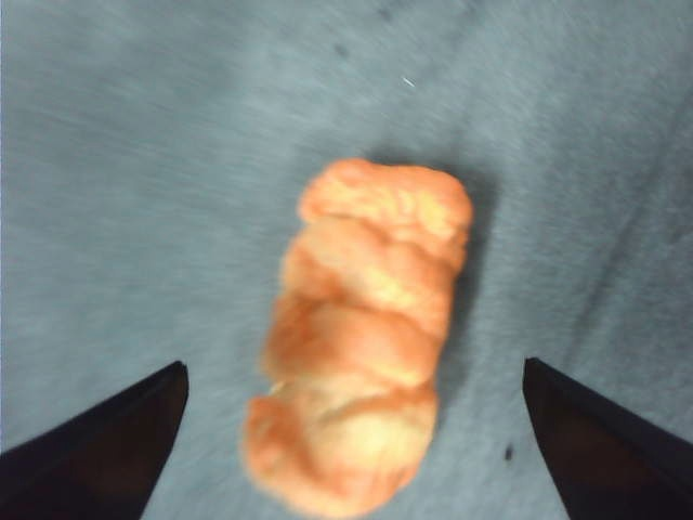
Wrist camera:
The spot at pixel (37, 117) appears at a camera distance of 21.6 centimetres.
The extra depth of the spot at pixel (487, 124) over the spot at pixel (421, 271) is 3.7 centimetres.
Of the spot at pixel (393, 382) and the spot at pixel (207, 200), the camera is closer to the spot at pixel (393, 382).
Measured from the camera, the spot at pixel (272, 246) is 19.2 centimetres away.
The distance separating the spot at pixel (37, 117) and the spot at pixel (421, 271) is roughly 18.6 centimetres.
The distance between the lens and the spot at pixel (362, 281) is 15.1 centimetres.
The spot at pixel (393, 382) lies at a distance from the spot at pixel (362, 281) of about 3.2 centimetres.
